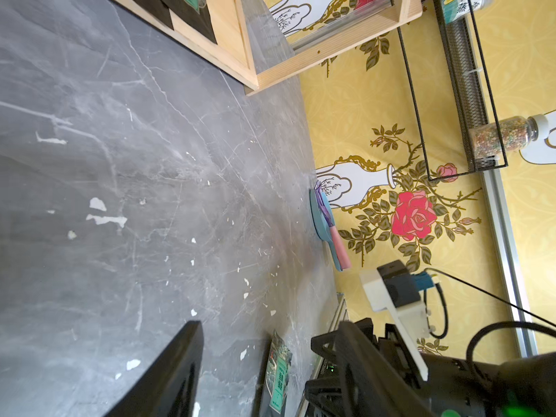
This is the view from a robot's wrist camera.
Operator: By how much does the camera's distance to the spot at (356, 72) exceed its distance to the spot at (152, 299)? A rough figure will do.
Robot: 54 centimeters
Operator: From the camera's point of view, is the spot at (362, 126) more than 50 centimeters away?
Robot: yes
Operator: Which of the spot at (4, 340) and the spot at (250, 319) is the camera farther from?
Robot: the spot at (250, 319)
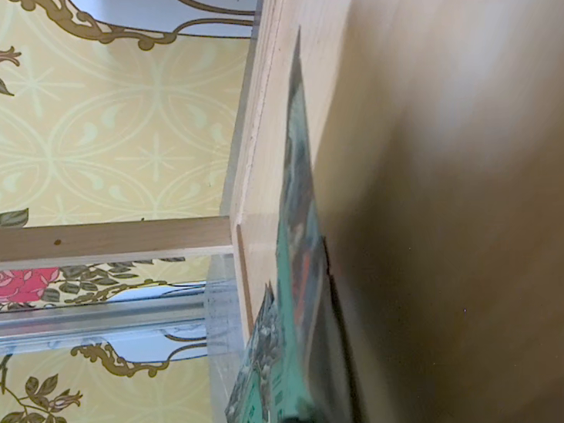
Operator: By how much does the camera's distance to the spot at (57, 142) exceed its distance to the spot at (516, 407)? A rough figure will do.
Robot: 39 centimeters
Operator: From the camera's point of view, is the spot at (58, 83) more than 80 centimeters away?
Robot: no
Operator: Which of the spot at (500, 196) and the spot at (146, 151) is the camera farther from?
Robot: the spot at (146, 151)
